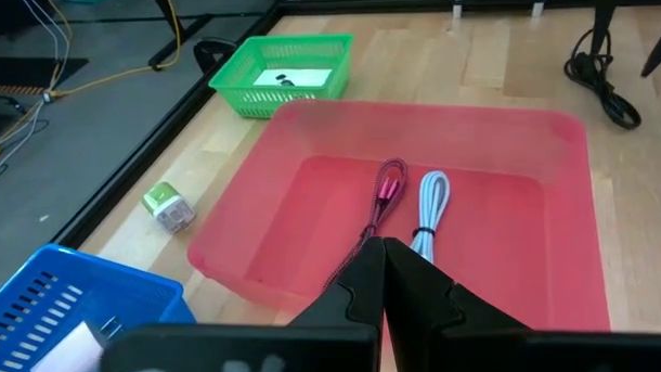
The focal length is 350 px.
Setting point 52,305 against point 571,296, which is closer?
point 571,296

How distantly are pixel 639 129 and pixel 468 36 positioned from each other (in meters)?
0.243

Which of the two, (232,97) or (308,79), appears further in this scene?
(308,79)

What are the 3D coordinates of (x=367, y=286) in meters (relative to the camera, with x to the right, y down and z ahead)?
(0.008, 0.020, 0.070)

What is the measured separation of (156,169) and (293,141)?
0.597 feet

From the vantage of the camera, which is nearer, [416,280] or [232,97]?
[416,280]

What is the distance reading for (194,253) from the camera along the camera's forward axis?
246 mm

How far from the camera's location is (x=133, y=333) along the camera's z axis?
0.117 feet

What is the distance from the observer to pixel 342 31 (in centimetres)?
55.7

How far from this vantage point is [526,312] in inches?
9.29

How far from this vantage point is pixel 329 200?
13.27 inches

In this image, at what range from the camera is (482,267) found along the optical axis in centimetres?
26.4

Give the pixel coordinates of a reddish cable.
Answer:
[385, 193]

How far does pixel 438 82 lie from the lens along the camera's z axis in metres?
0.423

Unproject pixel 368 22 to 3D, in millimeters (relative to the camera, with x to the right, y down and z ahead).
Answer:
(62, -262, 562)

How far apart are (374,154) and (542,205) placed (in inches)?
6.14

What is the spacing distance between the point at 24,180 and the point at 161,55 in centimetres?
124.4

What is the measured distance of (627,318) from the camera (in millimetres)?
221

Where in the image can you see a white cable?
(428,206)
